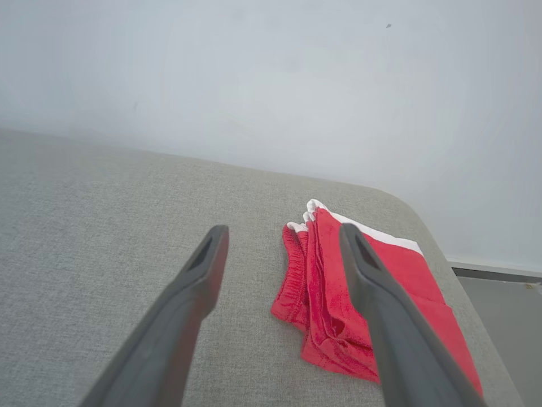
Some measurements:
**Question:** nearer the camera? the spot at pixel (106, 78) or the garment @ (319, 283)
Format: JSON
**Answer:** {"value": "garment @ (319, 283)"}

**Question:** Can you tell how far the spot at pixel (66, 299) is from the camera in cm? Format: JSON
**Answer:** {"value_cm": 20.1}

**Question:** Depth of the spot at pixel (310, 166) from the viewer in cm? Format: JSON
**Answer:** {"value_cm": 55.8}

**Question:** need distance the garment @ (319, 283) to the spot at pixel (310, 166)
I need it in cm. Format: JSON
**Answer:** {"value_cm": 37.5}

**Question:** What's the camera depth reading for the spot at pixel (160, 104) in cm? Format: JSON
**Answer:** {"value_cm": 49.7}

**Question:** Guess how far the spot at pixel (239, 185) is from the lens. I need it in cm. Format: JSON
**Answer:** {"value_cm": 36.2}

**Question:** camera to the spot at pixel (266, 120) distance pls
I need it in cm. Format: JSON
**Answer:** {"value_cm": 50.7}

